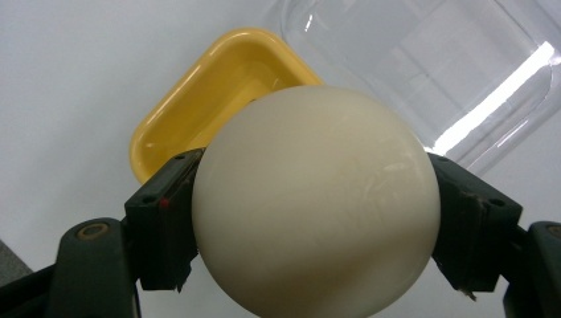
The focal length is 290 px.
Which is closer to the camera if you compare pixel column 441, row 24 and the cream-white ball at column 316, row 199? -> That's the cream-white ball at column 316, row 199.
distance from camera to the yellow rectangular tray at column 199, row 100? -> The camera is 142 mm from the yellow rectangular tray at column 199, row 100.
Give the depth of pixel column 126, row 97 relative to the camera. -> Looks like 172 mm.
Please verify whether the lens is less than 200 mm from pixel column 265, row 89. Return a boolean. -> true
Pixel column 52, row 21 is less than 100 mm from camera, true? Return a boolean. -> false
Range to pixel column 33, row 110? -> The camera is 178 mm from pixel column 33, row 110.
